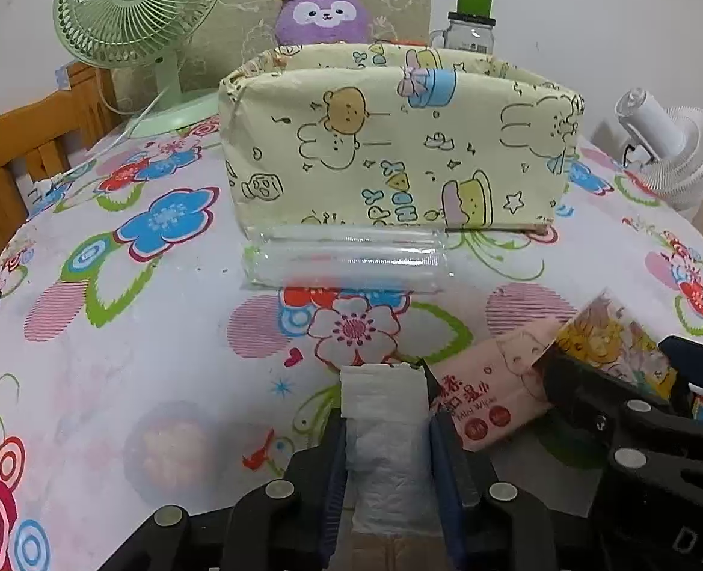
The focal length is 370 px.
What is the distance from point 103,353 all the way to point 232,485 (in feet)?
0.336

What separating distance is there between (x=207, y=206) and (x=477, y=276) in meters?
0.191

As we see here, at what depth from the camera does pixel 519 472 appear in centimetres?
11.2

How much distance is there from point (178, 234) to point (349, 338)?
14.5 centimetres

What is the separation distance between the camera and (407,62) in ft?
0.878

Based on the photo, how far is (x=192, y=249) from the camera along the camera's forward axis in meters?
0.214

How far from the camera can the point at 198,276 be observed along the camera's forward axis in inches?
7.72

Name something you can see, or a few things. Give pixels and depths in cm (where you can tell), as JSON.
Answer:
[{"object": "green fan", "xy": [139, 18]}, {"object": "purple plush", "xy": [321, 18], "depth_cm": 42.4}, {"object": "yellow cartoon fabric bin", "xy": [400, 151], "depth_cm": 17.8}, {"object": "clear plastic case", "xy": [346, 265]}, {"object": "pink wipes pack", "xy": [494, 384], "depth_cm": 13.0}]

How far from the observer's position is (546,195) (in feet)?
0.653

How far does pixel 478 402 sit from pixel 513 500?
64 millimetres

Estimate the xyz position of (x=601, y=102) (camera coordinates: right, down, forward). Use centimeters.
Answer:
(55.0, -44.2, 62.9)

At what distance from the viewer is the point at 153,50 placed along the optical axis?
33.0cm

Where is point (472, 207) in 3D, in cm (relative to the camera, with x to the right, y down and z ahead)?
(6.9, -4.7, 20.3)

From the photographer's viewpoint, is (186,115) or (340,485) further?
(186,115)

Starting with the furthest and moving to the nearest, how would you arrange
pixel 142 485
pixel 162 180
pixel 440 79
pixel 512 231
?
pixel 162 180 → pixel 512 231 → pixel 440 79 → pixel 142 485

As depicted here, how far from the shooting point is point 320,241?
193 mm

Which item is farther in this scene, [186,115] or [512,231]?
[186,115]

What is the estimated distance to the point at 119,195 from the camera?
28.5cm
